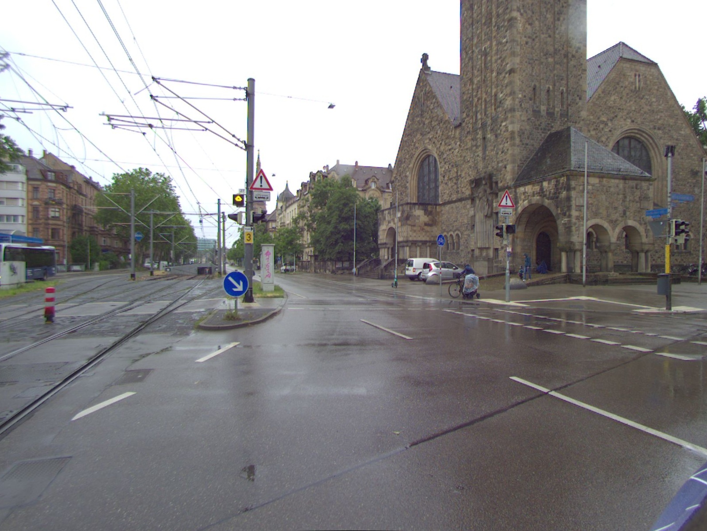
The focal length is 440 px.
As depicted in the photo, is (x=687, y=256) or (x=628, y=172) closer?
(x=628, y=172)

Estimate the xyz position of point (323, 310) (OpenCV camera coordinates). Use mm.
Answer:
(-932, 1330, 13606)

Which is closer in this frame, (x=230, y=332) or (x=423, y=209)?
(x=230, y=332)

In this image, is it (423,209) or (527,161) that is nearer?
(527,161)

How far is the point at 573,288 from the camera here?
2329 cm

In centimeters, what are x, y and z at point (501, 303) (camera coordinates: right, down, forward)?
(595, 146, 1764)

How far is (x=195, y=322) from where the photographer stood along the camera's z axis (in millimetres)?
9574

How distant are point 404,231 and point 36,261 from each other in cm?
3310

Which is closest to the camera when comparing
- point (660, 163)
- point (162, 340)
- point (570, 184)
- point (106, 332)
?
point (162, 340)

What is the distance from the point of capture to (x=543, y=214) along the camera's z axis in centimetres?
3233

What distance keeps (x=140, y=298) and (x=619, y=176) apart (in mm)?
28335

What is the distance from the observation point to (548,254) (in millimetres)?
34023

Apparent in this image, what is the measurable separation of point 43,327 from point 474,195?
106 feet

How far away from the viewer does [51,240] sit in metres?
77.4

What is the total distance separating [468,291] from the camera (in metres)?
20.0

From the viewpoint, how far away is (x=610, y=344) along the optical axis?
8178mm

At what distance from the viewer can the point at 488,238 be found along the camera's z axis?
3441 cm

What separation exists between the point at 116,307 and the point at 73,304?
2.44 meters

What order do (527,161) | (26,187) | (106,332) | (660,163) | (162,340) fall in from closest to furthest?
(162,340) < (106,332) < (527,161) < (660,163) < (26,187)

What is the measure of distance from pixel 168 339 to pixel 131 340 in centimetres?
63

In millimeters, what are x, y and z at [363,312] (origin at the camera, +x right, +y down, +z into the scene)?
(293, 1358, 13163)

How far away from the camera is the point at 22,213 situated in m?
75.8

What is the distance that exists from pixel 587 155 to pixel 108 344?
96.8 ft
